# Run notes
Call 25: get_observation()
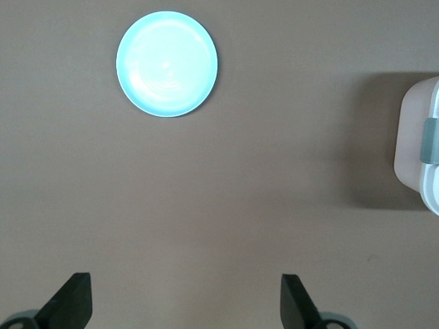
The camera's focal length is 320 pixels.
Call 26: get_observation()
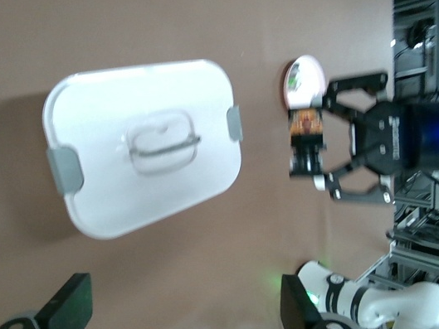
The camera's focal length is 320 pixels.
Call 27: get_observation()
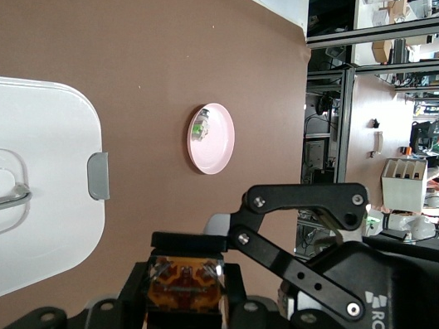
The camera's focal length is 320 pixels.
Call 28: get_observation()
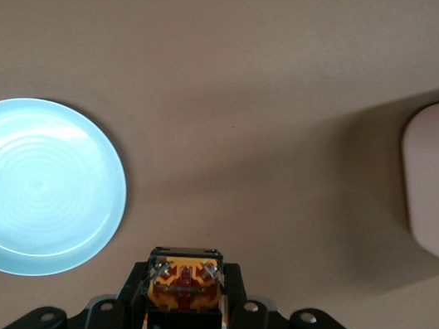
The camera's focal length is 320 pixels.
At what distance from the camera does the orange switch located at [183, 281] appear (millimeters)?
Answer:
135
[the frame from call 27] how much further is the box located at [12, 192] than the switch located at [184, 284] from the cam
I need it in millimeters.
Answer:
202
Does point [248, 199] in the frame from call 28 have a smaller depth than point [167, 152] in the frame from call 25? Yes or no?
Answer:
yes
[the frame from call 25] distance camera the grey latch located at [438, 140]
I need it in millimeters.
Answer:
459
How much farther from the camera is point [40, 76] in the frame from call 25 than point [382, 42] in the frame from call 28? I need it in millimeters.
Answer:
207
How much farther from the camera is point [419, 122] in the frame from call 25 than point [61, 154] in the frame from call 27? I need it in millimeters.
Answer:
142
